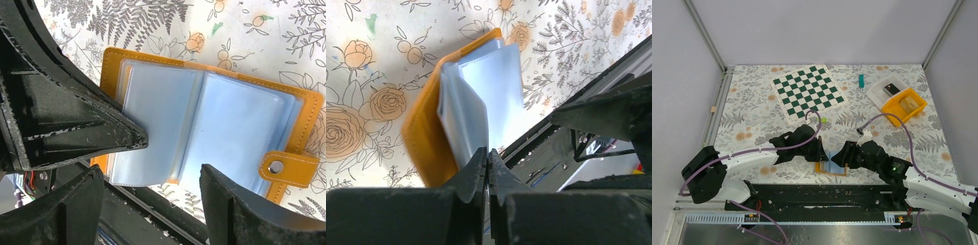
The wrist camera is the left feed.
lateral correction for the light-blue credit card near (246,128) - Right by 62 mm.
remaining stroke from the fingertips to the light-blue credit card near (246,128) - 35 mm.
